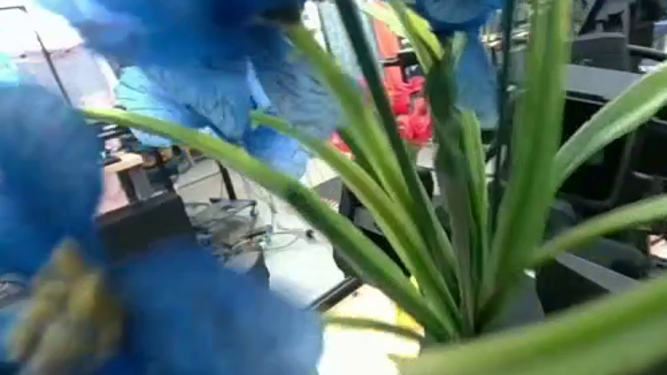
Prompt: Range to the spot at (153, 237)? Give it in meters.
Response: 2.72

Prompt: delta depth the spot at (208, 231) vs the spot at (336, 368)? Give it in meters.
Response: 2.89

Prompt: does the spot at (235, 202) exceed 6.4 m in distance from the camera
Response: No.

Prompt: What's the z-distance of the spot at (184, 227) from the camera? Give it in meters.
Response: 2.86

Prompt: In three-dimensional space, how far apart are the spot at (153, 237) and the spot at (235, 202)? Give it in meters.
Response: 1.24

